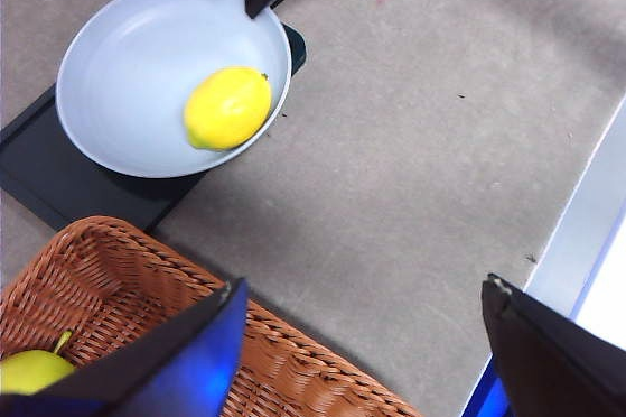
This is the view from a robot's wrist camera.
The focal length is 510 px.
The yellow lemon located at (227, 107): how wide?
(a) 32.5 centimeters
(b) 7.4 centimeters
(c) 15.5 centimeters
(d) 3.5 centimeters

b

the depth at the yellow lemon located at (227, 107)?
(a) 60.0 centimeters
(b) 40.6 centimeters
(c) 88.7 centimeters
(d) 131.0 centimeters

b

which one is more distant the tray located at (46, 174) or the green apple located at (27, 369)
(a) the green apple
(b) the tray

b

